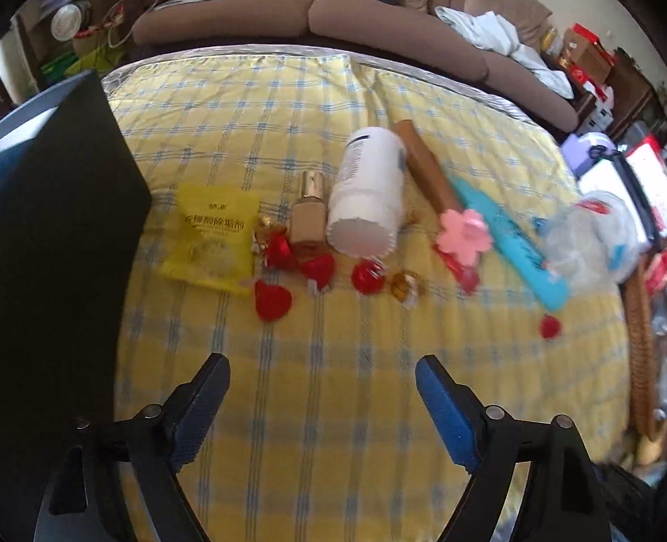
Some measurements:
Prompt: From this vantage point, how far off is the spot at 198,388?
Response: Depth: 7.8 centimetres.

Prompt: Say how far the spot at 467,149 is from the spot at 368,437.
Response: Roughly 30.6 centimetres in a straight line.

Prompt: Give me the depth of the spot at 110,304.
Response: Looks like 12.3 centimetres.

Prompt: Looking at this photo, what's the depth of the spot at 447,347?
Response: The depth is 16.9 centimetres.

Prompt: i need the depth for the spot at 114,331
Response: Roughly 12.6 centimetres from the viewpoint.

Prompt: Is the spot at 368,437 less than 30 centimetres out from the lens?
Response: yes

